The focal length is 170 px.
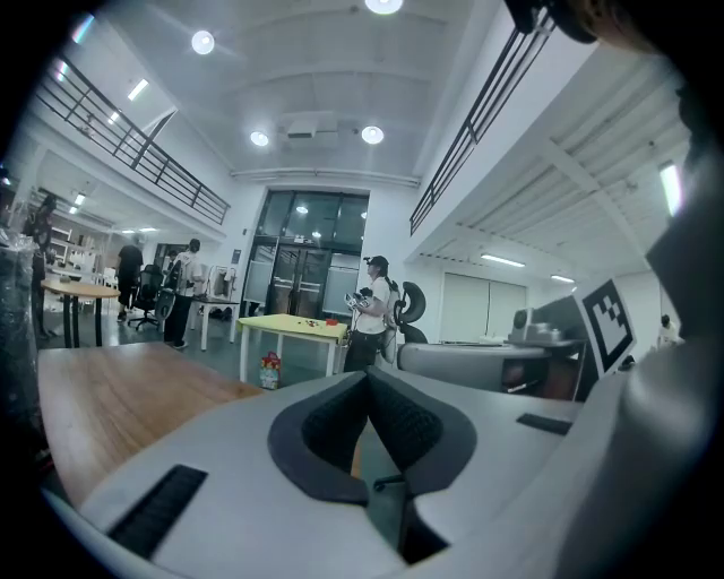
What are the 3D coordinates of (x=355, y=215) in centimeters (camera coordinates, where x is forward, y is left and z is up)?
(496.1, 27.9, 219.7)

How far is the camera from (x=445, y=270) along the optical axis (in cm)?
466.6

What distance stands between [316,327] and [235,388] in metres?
1.387

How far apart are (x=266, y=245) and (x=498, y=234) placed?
594.3 cm

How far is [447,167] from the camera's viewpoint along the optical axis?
8.234 feet

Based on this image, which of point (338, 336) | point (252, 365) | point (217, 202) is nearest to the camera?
point (338, 336)

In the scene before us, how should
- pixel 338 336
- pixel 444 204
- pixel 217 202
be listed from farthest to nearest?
pixel 217 202 → pixel 444 204 → pixel 338 336

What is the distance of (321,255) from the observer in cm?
478.5

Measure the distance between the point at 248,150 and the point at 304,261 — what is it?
4.101 metres

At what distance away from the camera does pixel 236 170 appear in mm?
4202

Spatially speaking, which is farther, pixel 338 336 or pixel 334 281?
pixel 334 281

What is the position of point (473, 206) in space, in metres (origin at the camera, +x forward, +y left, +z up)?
(1.933, -1.441, 1.084)

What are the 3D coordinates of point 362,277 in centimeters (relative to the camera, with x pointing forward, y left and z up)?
(451.4, 6.4, 26.7)

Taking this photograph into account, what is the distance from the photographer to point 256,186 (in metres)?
4.602

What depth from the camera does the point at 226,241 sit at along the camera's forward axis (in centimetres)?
439.1

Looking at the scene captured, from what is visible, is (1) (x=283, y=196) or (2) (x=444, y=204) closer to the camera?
(2) (x=444, y=204)

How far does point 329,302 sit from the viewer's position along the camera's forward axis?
4648 mm

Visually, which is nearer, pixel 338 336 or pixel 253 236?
pixel 338 336

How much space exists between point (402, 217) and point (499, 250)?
8.929 feet

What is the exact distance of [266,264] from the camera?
15.454ft

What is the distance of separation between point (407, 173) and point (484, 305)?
4731 mm

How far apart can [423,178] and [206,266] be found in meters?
6.841

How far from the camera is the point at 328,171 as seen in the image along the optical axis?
4.347 metres
